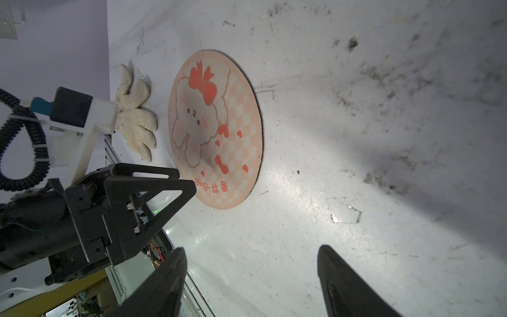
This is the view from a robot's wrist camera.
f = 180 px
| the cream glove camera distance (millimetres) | 346 |
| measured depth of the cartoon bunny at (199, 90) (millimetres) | 220 |
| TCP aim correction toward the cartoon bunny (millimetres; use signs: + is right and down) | (-65, -57) |
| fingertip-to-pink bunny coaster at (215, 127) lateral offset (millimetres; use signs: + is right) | -43 |
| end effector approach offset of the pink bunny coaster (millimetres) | 141 |
